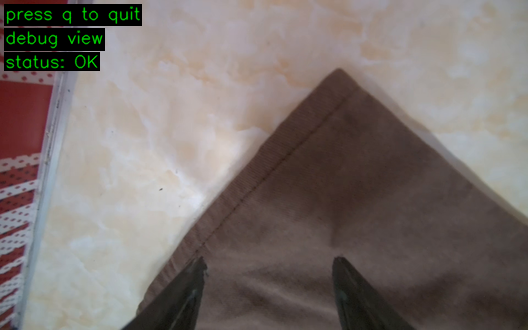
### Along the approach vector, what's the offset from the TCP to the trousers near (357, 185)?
2.1 cm

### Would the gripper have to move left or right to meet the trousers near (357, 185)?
right

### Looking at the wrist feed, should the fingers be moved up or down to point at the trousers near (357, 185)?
up

